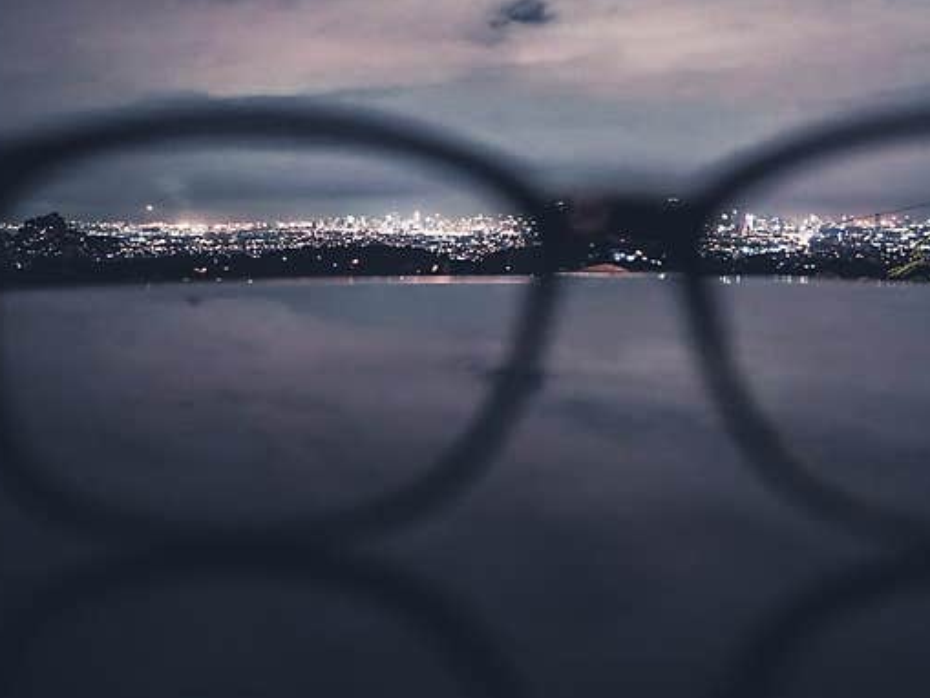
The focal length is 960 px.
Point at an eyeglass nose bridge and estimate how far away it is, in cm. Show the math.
Position in the image: (623, 229)
Edge pixels: (554, 227), (695, 232)
Apparent size = √((695 − 554)² + (232 − 227)²) = 141 px
Real size ≈ 1.5 cm
Depth = focal length × real size ÷ apparent size = 960 × 1.5 ÷ 141 = 10.2 cm
